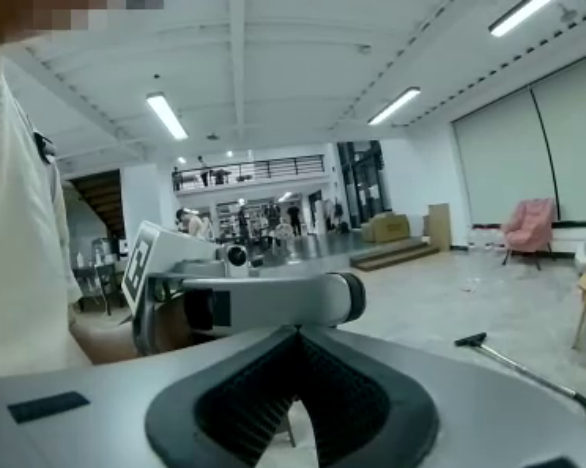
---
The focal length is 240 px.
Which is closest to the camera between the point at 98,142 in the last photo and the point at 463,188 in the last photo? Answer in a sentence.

I'd say the point at 98,142 in the last photo.

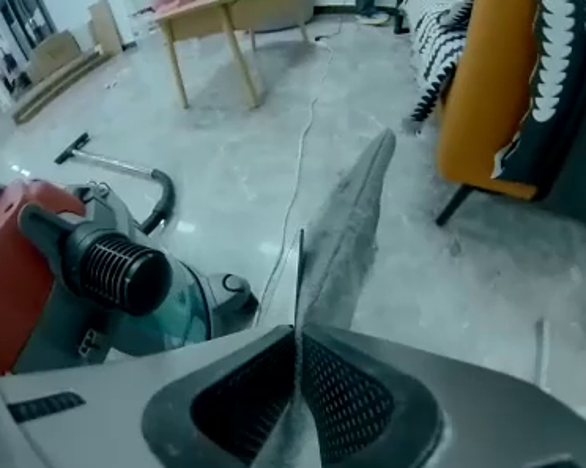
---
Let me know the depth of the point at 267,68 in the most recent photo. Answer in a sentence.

I'd say 1.18 m.

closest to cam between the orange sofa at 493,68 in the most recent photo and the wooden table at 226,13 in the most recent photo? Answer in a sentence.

The orange sofa is in front.

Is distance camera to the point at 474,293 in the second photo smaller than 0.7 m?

yes

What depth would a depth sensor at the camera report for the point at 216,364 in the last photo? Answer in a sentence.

It's 0.07 m away.

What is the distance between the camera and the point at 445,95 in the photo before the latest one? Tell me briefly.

About 3.37 m.

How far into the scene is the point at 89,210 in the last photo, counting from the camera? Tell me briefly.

About 0.22 m from the camera.

